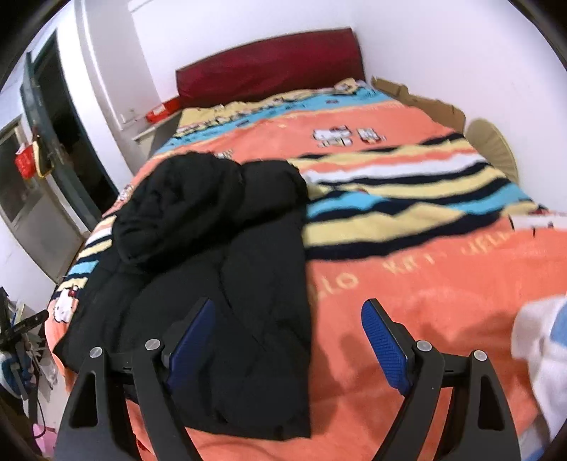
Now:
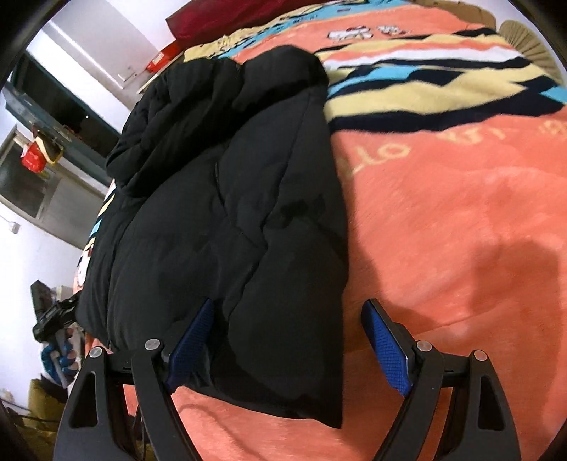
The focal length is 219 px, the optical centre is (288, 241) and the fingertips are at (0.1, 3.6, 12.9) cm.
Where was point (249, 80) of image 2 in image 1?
[248, 196]
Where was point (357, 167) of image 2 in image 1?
[321, 293]
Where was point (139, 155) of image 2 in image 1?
[153, 241]
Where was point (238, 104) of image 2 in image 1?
[239, 218]
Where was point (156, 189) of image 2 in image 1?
[163, 273]
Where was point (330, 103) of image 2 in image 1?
[308, 230]
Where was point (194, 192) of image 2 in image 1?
[207, 293]
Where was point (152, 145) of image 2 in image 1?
[166, 235]
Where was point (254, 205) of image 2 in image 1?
[258, 316]
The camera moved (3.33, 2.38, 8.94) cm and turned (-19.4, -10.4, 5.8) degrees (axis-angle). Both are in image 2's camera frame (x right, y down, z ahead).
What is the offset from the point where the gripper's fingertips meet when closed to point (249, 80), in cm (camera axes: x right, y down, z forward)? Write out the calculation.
Same point in image 1: (248, 196)
Lens distortion: too large to triangulate
Estimated depth ≈ 22.5 cm
Right of the camera ≈ -5.0 cm
Down from the camera ≈ -21.0 cm
From the fingertips = (right, down, depth) - fingertips = (-5.0, -21.0, 22.5) - (0.1, 3.6, 12.9) = (-5.1, -24.6, 9.6) cm
Between the fingers? no
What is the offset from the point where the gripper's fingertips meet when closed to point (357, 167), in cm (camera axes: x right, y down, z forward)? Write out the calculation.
Same point in image 1: (321, 293)
Lens distortion: too large to triangulate
Estimated depth ≈ 14.4 cm
Right of the camera ≈ 5.0 cm
Down from the camera ≈ -5.3 cm
From the fingertips = (right, down, depth) - fingertips = (5.0, -5.3, 14.4) - (0.1, 3.6, 12.9) = (4.9, -8.9, 1.5) cm
Between the fingers? no
